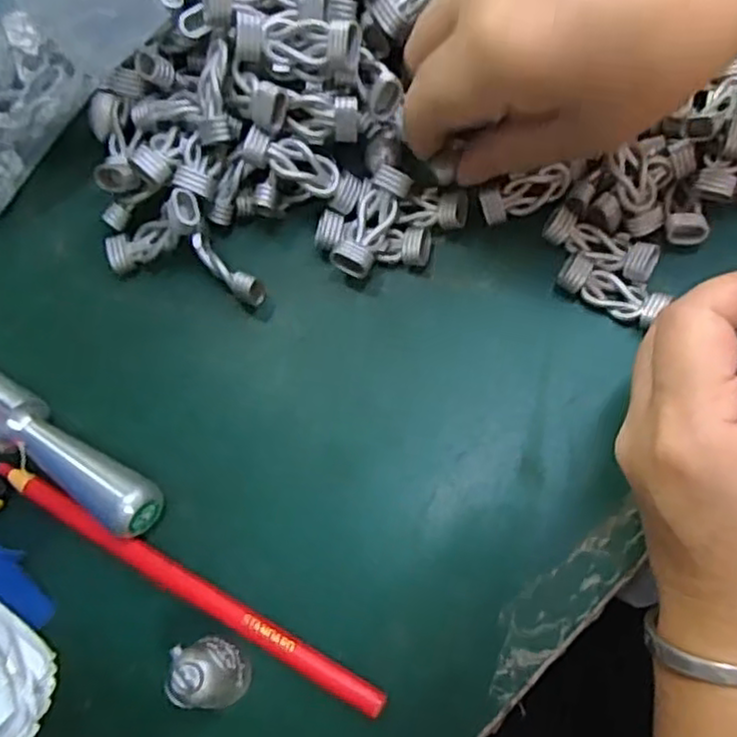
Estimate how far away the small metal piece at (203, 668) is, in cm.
23.7
